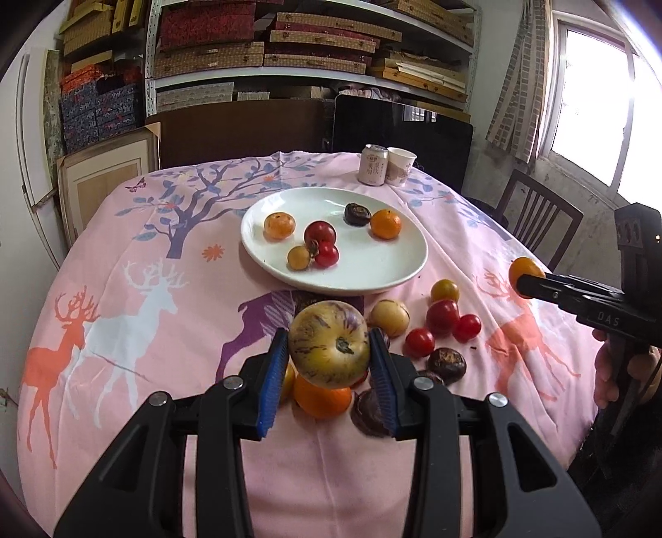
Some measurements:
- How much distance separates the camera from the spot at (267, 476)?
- The z-distance from the camera to the spot at (267, 476) is 139 millimetres.
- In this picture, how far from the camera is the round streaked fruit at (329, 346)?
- The round streaked fruit at (329, 346) is at a depth of 100 millimetres.
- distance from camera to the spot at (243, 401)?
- From the viewpoint of this photo, the spot at (243, 401) is 70 millimetres away.
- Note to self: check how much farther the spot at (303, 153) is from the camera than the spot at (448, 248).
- The distance from the camera to the spot at (303, 153) minus the distance to the spot at (448, 248) comes out to 306 millimetres.
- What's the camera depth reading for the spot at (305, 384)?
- The camera's distance to the spot at (305, 384) comes out to 169 millimetres.
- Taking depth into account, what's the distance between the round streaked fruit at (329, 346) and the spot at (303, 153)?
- As the crow flies, the round streaked fruit at (329, 346) to the spot at (303, 153) is 721 millimetres.
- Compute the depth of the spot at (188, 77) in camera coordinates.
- The spot at (188, 77) is at a depth of 789 millimetres.
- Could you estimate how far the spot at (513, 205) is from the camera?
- Judging by eye, the spot at (513, 205) is 1253 millimetres from the camera.
